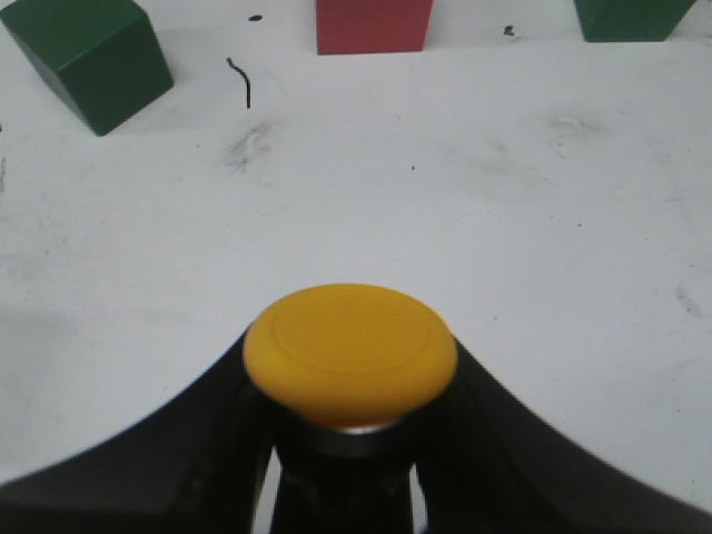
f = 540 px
Query: Please report the distance between the lens and the spot at pixel x=223, y=343. [cm]
Result: 24.1 centimetres
Query: How far does the spot at pixel x=622, y=240 sit from the spot at pixel x=223, y=343 in cm?
Result: 19.7 centimetres
Query: What depth does the camera see the spot at pixel x=640, y=411 at in cm?
Result: 23.7 centimetres
Query: How far back from the lens is the spot at pixel x=536, y=230 in cm?
Result: 27.0 centimetres
